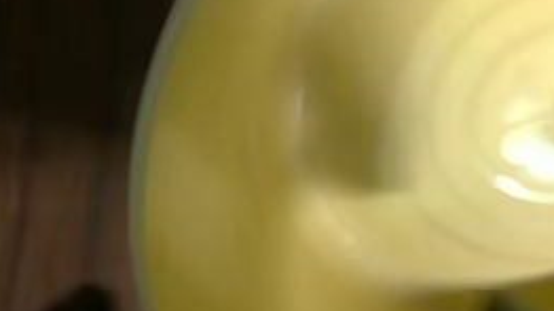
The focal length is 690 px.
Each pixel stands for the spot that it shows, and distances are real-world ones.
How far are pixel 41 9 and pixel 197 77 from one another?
0.104 ft

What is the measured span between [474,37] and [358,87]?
0.062 feet

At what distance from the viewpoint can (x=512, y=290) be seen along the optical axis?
0.118m

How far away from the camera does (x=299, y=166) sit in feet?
0.356

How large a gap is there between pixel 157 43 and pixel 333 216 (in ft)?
0.133

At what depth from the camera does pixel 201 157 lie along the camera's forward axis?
0.339ft

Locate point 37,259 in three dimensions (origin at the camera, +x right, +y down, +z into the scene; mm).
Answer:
(-45, 19, 133)

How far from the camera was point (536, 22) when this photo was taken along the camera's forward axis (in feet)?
0.327

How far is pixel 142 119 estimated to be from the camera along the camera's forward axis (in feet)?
0.391

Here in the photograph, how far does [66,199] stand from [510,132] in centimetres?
7.8

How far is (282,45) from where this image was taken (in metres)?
0.102

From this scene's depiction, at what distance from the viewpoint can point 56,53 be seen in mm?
115

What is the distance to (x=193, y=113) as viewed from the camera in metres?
0.102

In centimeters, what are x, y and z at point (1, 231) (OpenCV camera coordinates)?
(-5.2, 1.4, 13.1)

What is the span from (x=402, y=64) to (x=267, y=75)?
2.1 centimetres

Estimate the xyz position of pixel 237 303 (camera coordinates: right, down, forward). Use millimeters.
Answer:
(-6, 22, 107)

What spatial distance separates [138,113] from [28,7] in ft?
0.082

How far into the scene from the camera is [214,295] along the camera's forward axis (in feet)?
0.347
